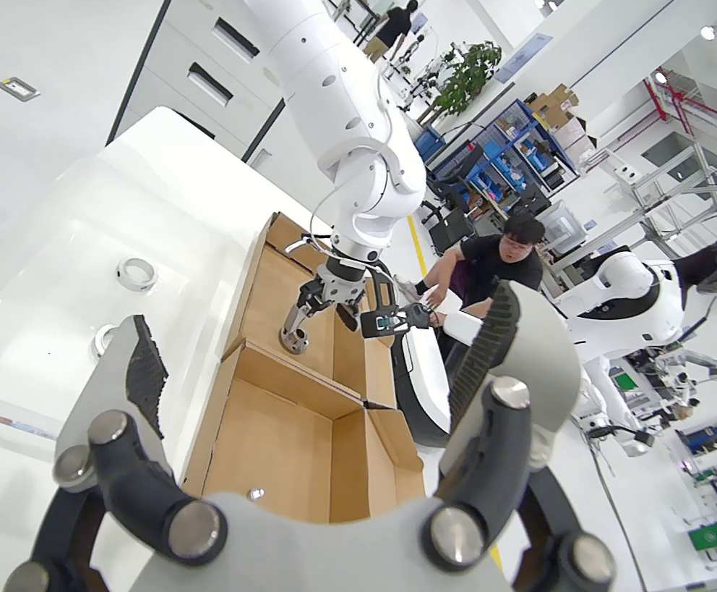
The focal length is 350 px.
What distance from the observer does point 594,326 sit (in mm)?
1375

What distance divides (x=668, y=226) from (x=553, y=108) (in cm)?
222.8

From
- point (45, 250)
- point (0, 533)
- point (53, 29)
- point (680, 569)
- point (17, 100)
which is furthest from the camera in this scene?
point (680, 569)

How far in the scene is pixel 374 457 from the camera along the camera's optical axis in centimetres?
49.9

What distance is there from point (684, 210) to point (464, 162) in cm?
291.0

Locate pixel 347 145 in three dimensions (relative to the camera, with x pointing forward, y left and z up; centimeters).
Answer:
(39.3, 1.6, 17.0)

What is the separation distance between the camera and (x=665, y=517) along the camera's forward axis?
4.047m

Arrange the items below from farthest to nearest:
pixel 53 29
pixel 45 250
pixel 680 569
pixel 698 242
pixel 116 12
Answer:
1. pixel 698 242
2. pixel 680 569
3. pixel 116 12
4. pixel 53 29
5. pixel 45 250

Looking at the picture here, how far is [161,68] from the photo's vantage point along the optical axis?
2.899 feet

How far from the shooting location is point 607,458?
4092mm

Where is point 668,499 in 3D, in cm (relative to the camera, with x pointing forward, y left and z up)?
(439.7, -391.4, -256.9)

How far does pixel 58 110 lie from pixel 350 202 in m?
1.770

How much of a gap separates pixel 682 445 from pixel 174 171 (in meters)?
6.681

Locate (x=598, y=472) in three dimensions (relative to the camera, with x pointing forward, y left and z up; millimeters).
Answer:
(3753, -2520, -1860)

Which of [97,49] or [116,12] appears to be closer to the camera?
[97,49]

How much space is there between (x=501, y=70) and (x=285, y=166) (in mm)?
4908

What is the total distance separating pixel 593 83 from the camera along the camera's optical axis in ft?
14.564

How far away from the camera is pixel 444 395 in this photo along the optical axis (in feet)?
5.454

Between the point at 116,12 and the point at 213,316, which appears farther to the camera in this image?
the point at 116,12

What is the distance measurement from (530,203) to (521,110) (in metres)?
1.198

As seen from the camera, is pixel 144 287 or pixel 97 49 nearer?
pixel 144 287

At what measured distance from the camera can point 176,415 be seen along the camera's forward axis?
38.4cm

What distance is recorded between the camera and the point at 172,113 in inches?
29.01
